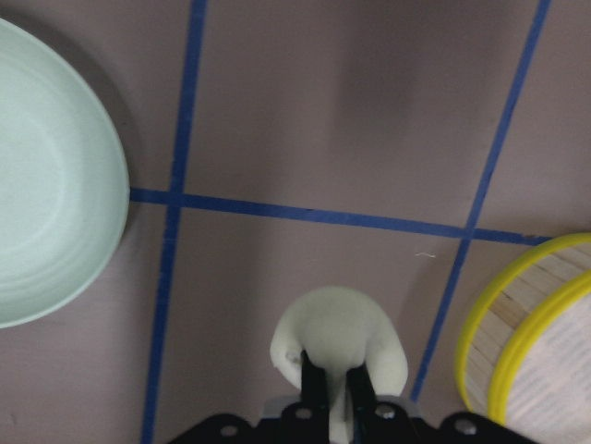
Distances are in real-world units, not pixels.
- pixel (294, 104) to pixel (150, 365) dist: 23.4 cm
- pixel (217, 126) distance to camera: 29.6 cm
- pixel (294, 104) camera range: 30.1 cm
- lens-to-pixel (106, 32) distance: 26.5 cm
